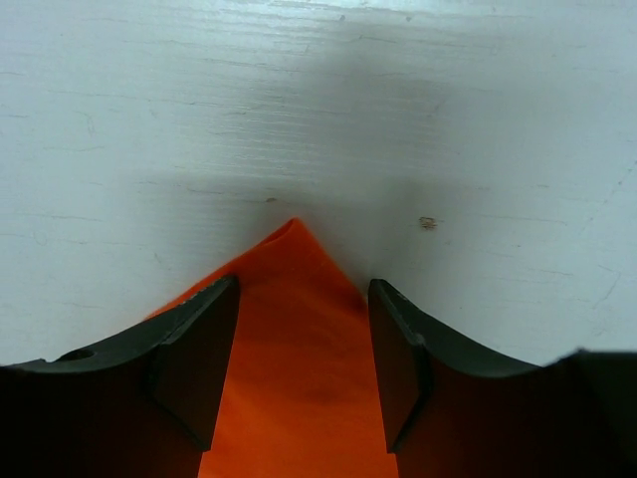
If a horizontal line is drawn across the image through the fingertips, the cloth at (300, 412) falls below it.
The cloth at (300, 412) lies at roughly 17.0 cm from the camera.
